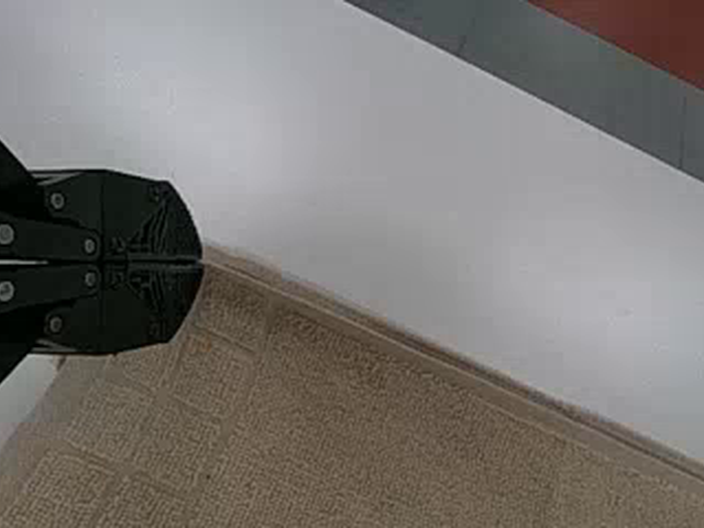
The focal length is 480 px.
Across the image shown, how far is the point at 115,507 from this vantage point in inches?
7.34

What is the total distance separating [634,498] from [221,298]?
0.231 meters

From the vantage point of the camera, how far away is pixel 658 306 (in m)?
0.286

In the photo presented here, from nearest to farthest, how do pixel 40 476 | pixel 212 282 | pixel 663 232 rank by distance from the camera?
pixel 40 476 < pixel 212 282 < pixel 663 232

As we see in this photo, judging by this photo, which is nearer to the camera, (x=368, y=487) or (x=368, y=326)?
(x=368, y=487)

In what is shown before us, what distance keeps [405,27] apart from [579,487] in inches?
62.26

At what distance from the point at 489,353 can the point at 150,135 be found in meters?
0.217

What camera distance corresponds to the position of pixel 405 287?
0.256 metres

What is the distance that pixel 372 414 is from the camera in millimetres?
226

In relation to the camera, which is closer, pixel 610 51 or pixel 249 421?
pixel 249 421

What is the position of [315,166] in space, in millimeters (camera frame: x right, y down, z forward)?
(-21, -57, 276)

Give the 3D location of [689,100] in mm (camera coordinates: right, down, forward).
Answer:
(1262, -613, 1736)

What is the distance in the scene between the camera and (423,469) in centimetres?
22.1

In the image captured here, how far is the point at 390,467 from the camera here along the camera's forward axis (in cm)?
21.8

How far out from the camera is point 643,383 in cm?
26.2

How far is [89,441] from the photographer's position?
0.639 feet

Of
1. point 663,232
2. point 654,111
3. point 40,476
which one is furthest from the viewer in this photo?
point 654,111

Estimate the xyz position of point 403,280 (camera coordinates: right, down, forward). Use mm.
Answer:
(28, 9, 257)

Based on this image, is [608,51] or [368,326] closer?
[368,326]

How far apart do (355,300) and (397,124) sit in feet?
0.404

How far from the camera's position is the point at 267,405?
21.6 cm

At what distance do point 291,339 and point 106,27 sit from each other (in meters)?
0.219

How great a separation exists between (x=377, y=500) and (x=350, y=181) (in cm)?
16.6
